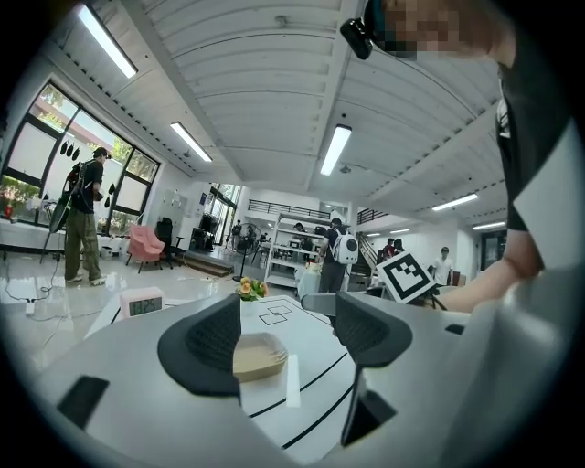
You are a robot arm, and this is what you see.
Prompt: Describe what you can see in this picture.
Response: A wide fisheye view from a gripper shows a white table with a small tan tray, flowers and a digital clock, in a bright, high-ceilinged room where several people are standing.

Prompt: Need depth of the tray near (x=259, y=356) from the camera.
Response: 0.23 meters.

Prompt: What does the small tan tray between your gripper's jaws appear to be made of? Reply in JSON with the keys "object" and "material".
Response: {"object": "small tan tray", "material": "cardboard or thin wood"}

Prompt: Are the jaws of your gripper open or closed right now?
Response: The gripper's jaws are open, with a gap between them.

Prompt: Would you say the surface at (x=380, y=166) lies more than 4 meters from where the camera is?
Response: Nope.

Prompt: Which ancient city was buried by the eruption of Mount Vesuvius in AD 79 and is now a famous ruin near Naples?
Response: Pompeii

